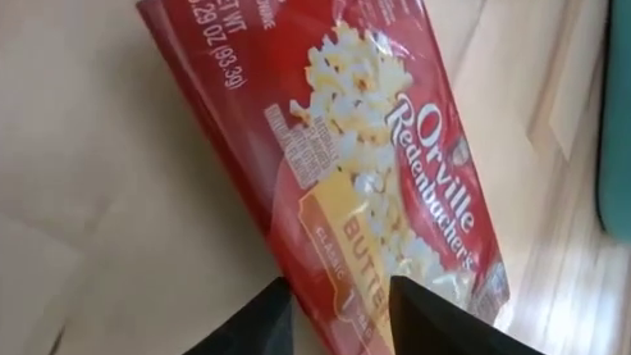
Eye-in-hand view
Input: What is the two-direction offset between the gripper axis and the red popcorn bag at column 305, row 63?
A. 1 centimetre to the left; 6 centimetres up
B. 1 centimetre to the left; 6 centimetres down
Output: A
Input: The red popcorn bag is how far from the camera?
A. 10 centimetres
B. 16 centimetres
Output: A
